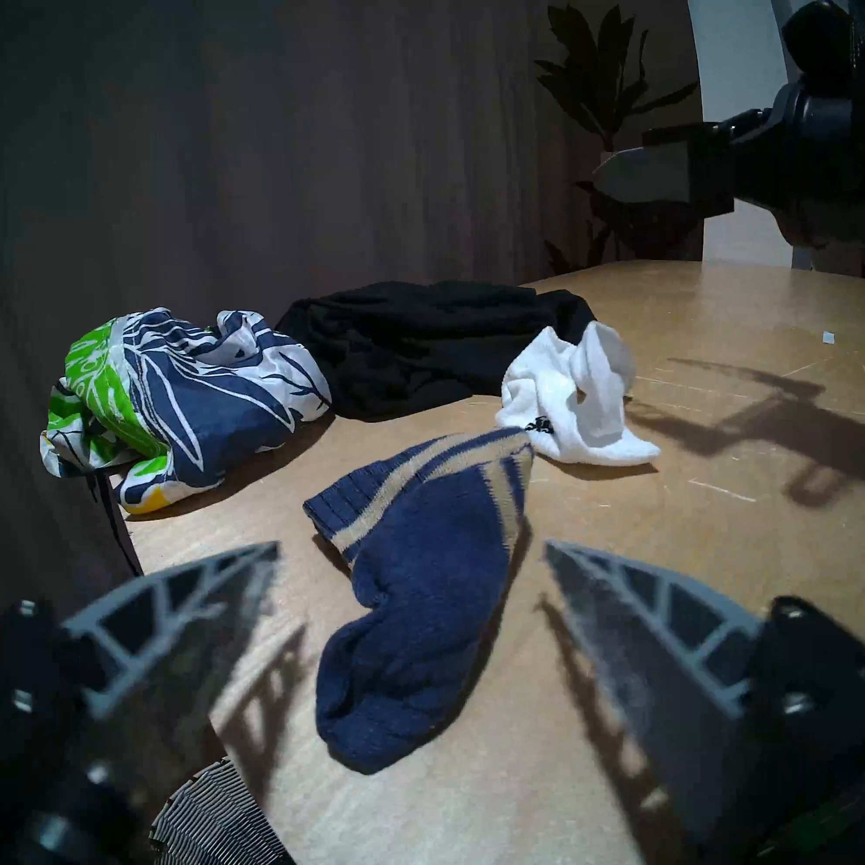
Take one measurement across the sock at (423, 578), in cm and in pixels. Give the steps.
Physical size ≈ 9.2 cm
Opposite edges: (416, 446), (432, 734)
Apparent size = √((432 - 416)² + (734 - 446)²) = 288 px
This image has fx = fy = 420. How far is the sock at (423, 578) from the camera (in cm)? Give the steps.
Depth = focal length × physical size / apparent size = 420 × 9.2 / 288 = 13.4 cm
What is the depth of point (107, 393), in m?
0.21
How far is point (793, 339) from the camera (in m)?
0.35
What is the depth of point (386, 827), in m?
0.08
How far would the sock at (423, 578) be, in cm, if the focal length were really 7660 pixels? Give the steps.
Depth = focal length × physical size / apparent size = 7660 × 9.2 / 288 = 244.7 cm
